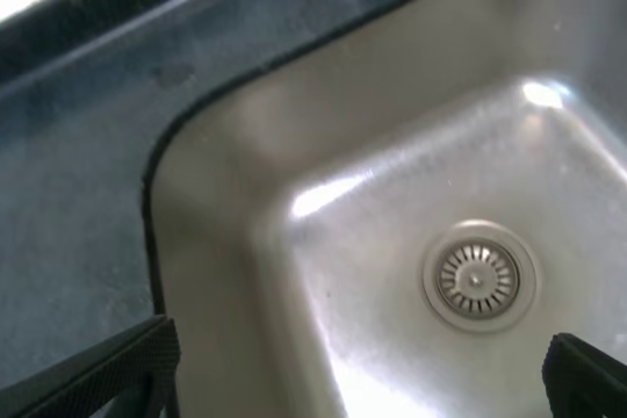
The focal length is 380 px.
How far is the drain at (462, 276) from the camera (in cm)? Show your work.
Physical size ~ 10.8 cm
Opposite edges: (423, 276), (535, 276)
Size in pixels = 535 - 423 = 112 px
Distance from the camera = focal length * physical size / size in pixels = 380 * 10.8 / 112 = 36.6 cm
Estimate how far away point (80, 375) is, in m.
0.07
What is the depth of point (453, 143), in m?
0.42
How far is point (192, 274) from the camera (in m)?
0.29
